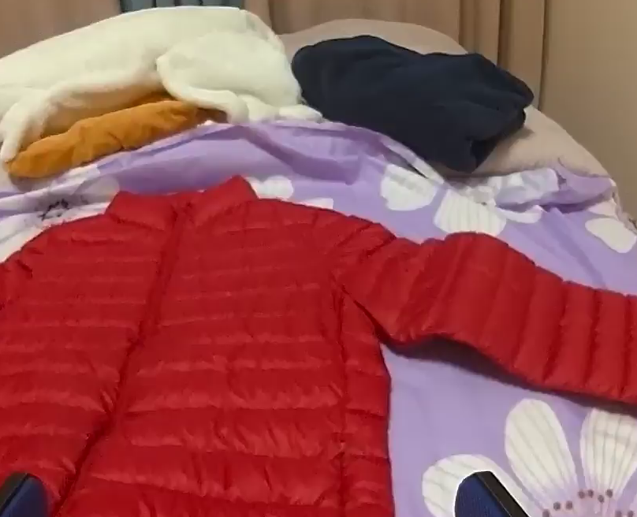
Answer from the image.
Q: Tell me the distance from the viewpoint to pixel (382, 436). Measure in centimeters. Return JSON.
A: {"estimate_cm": 31.8}
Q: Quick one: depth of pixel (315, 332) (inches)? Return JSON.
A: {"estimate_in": 15.6}
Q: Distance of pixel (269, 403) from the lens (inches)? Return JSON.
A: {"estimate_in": 13.3}
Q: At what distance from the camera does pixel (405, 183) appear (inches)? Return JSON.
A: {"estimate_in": 23.0}
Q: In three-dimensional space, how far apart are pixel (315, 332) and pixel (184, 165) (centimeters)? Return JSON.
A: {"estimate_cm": 32.7}
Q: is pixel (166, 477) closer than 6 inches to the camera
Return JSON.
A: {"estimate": false}
